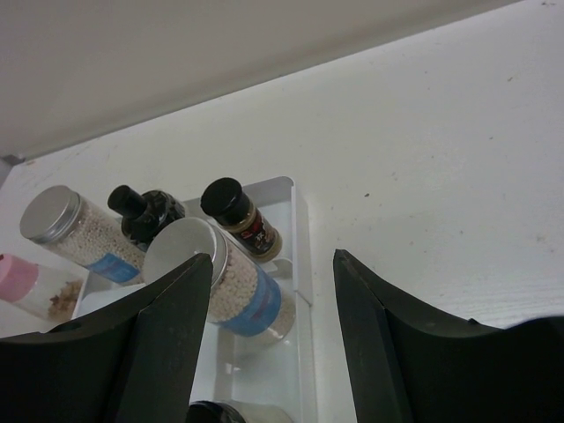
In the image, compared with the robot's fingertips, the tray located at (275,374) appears lower.
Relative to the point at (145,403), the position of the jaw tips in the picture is higher.
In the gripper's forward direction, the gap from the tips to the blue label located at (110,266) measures 110 millimeters.
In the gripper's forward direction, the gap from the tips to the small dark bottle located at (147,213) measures 123 millimeters.
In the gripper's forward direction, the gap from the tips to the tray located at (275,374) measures 9 millimeters.
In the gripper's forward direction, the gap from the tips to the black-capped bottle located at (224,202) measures 123 millimeters.
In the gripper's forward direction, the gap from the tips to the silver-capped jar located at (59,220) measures 111 millimeters.
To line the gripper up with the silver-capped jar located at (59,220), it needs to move 192 millimeters left.
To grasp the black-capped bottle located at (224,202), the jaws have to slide left.
